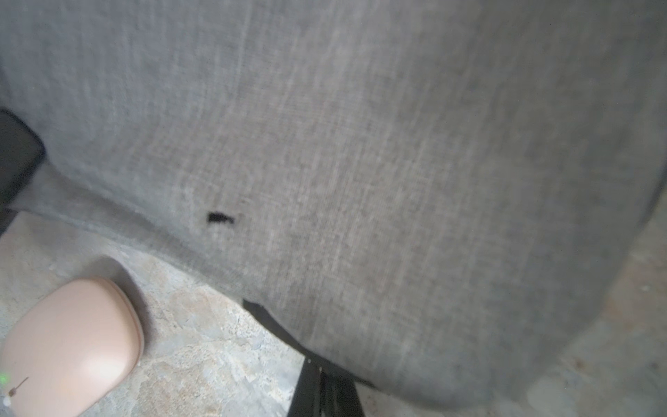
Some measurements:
Is the mouse seen at x=68, y=347 farther from the camera than the spot at x=246, y=40, or is it the other way around? Answer in a sentence.
As for the mouse seen at x=68, y=347 and the spot at x=246, y=40, the farther away is the mouse seen at x=68, y=347.
What is the distance between the camera and the spot at x=318, y=371? No need to be exact. Answer in a sentence.
Seen from the camera, the spot at x=318, y=371 lies at a depth of 7 centimeters.
Who is nearer to the camera, the spot at x=347, y=68 or the spot at x=221, y=325? Answer in a sentence.
Between the spot at x=347, y=68 and the spot at x=221, y=325, the one that comes first in depth is the spot at x=347, y=68.
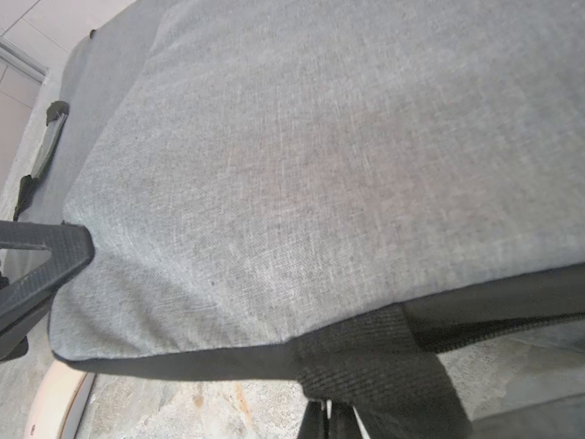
Is the pink mouse seen at x=54, y=418 farther from the camera than the lifted top panel seen at x=376, y=142, or is it the other way around? Answer in a sentence.
As for the pink mouse seen at x=54, y=418 and the lifted top panel seen at x=376, y=142, the farther away is the pink mouse.
What is the distance between the camera and the spot at x=180, y=125? No need to be exact. Answer in a sentence.
Seen from the camera, the spot at x=180, y=125 lies at a depth of 17 centimeters.
Who is nearer to the camera, the spot at x=374, y=28 or the spot at x=85, y=196? Answer in a sentence.
Between the spot at x=374, y=28 and the spot at x=85, y=196, the one that comes first in depth is the spot at x=374, y=28.
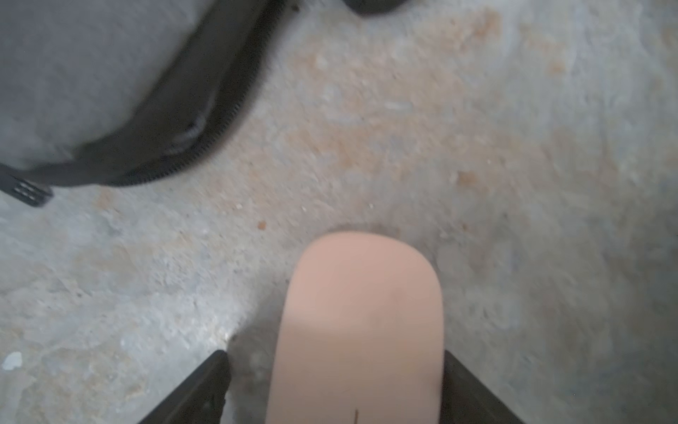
Is the mottled grey-and-tan stone tabletop seen at x=514, y=147 farther from the camera than the spot at x=213, y=363, or is it the other way around? Answer in a sentence.
As for the mottled grey-and-tan stone tabletop seen at x=514, y=147 and the spot at x=213, y=363, the farther away is the mottled grey-and-tan stone tabletop seen at x=514, y=147.
What is the distance between the camera and the black zipper seen at x=220, y=110? No need to be exact. Answer in a sentence.
Seen from the camera, the black zipper seen at x=220, y=110 lies at a depth of 10 centimeters.
Who is nearer to the camera, the spot at x=178, y=211 or the grey fabric laptop bag seen at x=73, y=74? Answer in a sentence.
Between the spot at x=178, y=211 and the grey fabric laptop bag seen at x=73, y=74, the one that comes first in depth is the grey fabric laptop bag seen at x=73, y=74.
